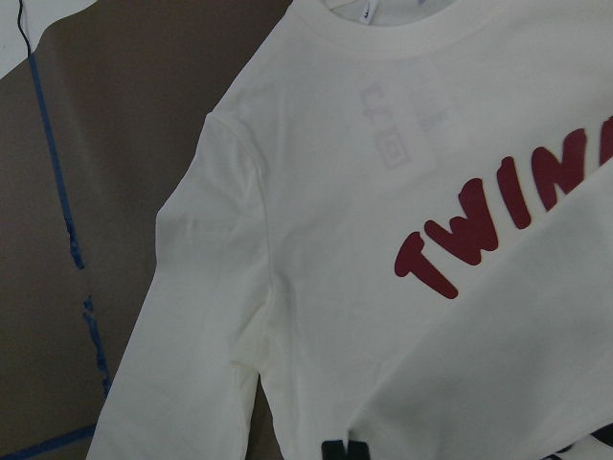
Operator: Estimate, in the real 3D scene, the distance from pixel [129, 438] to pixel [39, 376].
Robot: 13 cm
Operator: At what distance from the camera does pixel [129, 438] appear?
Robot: 38 cm
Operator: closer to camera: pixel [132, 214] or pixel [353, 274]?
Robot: pixel [353, 274]
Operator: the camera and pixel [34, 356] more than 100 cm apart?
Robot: nope
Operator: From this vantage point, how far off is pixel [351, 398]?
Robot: 31 cm
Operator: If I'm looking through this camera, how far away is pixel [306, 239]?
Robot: 33 cm
